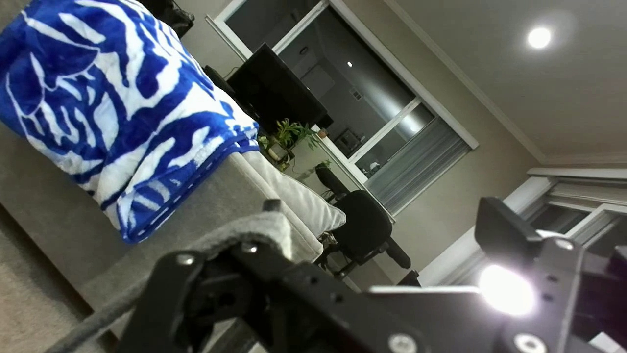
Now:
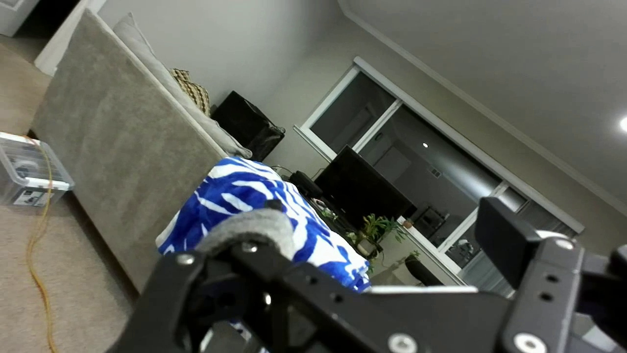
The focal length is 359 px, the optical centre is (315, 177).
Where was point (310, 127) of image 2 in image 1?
[226, 20]
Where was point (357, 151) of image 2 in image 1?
[277, 53]
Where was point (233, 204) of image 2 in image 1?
[77, 30]
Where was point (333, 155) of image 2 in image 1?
[249, 54]
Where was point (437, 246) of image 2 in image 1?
[348, 157]
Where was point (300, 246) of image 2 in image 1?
[168, 90]
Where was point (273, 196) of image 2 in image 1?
[136, 27]
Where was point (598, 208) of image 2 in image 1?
[493, 127]
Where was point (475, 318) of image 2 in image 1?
on the gripper
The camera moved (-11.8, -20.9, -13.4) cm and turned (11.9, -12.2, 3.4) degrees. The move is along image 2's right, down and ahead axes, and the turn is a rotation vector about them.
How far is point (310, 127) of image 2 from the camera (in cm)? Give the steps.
Same point in image 1: (226, 20)
Lens distortion: small
With the camera's turn undone = (226, 20) rotated by (-11.9, 12.2, -3.4) degrees = (301, 109)
Shift in y = 109 - 127 = -18 px
Pixels from centre = 109 - 177 = -68 px
Depth = (focal length × move down - pixels from centre × move ahead) / shift = (359 × (-20.9) - (-68) × (-13.4)) / (-18) = (-7503.1 - 911.2) / (-18) = -8414.3 / (-18) = 467.5 cm
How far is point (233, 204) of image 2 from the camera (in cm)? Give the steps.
Same point in image 1: (77, 30)
Lens distortion: small
With the camera's turn undone = (77, 30) rotated by (-11.9, 12.2, -3.4) degrees = (179, 132)
Shift in y = 132 - 204 = -72 px
Pixels from centre = 132 - 177 = -45 px
Depth = (focal length × move down - pixels from centre × move ahead) / shift = (359 × (-20.9) - (-45) × (-13.4)) / (-72) = (-7503.1 - 603) / (-72) = -8106.1 / (-72) = 112.6 cm
